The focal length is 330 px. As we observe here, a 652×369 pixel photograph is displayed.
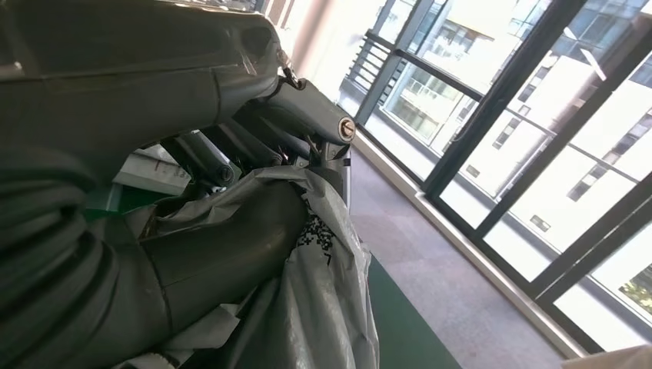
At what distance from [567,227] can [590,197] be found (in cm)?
27.1

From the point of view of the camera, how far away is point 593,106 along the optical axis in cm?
244.5

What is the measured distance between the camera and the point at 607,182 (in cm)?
238.2

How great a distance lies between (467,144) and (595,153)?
0.96 metres

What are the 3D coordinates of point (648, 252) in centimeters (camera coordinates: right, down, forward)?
(216.4, 43.9, 221.3)

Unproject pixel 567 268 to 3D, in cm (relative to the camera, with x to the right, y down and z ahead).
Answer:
(179.9, 60.7, 245.2)

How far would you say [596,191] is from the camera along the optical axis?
7.961 feet

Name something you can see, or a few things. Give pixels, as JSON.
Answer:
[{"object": "grey plastic package", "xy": [323, 308]}]

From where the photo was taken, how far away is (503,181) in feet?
9.55

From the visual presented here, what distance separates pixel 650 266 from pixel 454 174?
1.52 m

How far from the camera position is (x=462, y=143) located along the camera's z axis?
3145mm

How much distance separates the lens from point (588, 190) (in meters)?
2.46

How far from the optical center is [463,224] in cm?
309.8

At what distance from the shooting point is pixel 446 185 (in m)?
3.29
